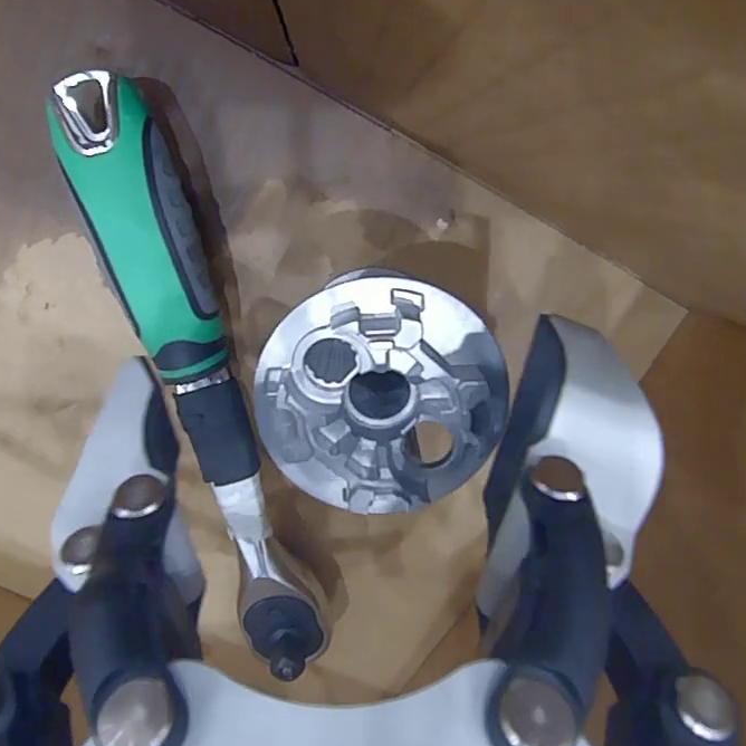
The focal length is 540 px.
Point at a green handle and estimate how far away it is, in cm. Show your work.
Location: (108, 144)
Edges: (80, 73), (203, 375)
Apparent size = sqrt((203 - 80)^2 + (375 - 73)^2) = 326 px
Physical size ≈ 8.7 cm
Distance from the camera = focal length * physical size / apparent size = 540 * 8.7 / 326 = 14.4 cm
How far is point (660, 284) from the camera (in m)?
0.159
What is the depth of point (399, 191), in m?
0.162
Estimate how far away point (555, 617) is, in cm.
6.2
